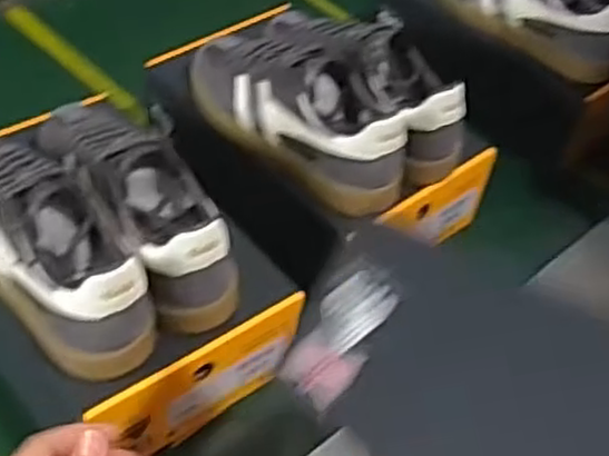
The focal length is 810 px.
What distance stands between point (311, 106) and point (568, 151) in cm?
39.0

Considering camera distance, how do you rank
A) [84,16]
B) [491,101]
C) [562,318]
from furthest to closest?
[84,16] > [491,101] > [562,318]

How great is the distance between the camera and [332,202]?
744 millimetres

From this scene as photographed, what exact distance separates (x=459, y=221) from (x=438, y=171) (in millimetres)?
116

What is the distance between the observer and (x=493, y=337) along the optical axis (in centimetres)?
57.4

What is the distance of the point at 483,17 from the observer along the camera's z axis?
0.951 m

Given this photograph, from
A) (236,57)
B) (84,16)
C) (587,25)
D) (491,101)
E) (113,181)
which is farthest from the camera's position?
(84,16)

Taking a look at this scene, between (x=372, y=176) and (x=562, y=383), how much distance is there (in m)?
0.245

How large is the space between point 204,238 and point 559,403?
0.265 metres

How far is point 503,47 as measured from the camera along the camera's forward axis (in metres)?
0.951

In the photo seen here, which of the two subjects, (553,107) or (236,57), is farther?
(553,107)

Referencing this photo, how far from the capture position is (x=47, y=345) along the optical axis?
0.581 m

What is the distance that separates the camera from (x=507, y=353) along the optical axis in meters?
0.568

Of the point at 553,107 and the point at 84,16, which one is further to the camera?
the point at 84,16

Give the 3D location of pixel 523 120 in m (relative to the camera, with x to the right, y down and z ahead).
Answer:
(0.259, -0.127, 0.970)

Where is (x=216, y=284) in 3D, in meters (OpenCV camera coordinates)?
(-0.067, 0.043, 0.615)

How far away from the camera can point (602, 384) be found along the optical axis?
0.524m

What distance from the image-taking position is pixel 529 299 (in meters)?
0.556

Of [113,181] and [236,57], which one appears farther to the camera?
[236,57]

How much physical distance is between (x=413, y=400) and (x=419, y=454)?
3.9 centimetres

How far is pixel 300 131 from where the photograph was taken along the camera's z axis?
715 millimetres

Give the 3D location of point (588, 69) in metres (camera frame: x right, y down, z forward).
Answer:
(0.308, -0.172, 0.893)

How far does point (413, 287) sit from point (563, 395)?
129mm
